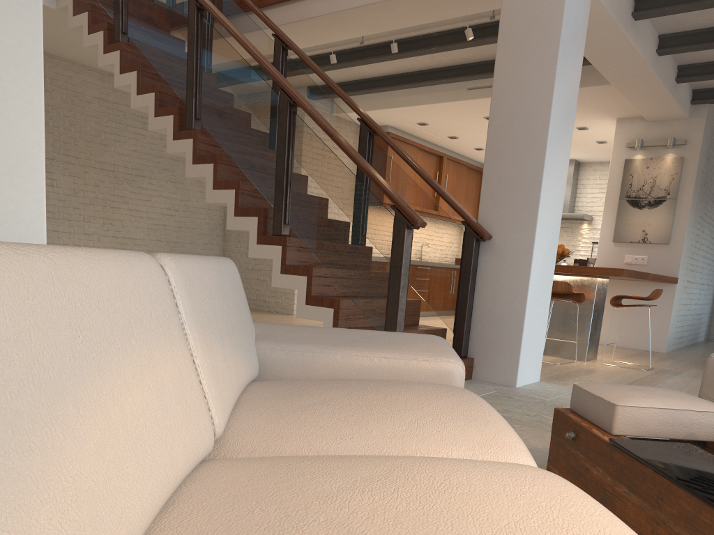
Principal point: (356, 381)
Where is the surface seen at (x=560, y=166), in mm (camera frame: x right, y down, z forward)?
(1427, -1498, 4254)

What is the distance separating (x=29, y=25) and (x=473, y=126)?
7.97m

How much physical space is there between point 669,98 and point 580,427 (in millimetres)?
5958

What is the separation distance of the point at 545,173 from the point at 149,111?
10.4 feet

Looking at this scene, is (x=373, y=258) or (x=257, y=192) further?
(x=257, y=192)

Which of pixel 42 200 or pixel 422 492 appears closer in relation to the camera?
pixel 422 492

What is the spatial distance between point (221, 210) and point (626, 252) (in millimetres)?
5747

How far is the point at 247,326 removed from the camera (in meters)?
1.87

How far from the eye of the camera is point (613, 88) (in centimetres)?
642

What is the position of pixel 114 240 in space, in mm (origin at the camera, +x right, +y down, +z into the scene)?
(-3162, -1829, 7933)

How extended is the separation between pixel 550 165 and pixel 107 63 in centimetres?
383

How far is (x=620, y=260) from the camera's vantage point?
772cm

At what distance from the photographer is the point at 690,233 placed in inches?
293

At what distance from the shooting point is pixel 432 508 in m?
0.84

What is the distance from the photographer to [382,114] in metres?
8.29

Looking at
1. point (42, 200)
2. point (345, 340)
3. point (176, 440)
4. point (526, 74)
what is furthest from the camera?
point (526, 74)

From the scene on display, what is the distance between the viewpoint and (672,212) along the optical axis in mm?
7286

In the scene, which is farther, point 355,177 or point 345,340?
point 355,177

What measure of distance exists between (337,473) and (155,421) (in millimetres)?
303

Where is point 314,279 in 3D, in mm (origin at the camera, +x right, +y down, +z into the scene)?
(-282, -676, 4064)

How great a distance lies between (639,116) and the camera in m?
7.41

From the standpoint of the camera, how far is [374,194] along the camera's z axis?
480cm

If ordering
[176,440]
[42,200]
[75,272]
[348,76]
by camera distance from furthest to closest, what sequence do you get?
[348,76]
[42,200]
[176,440]
[75,272]
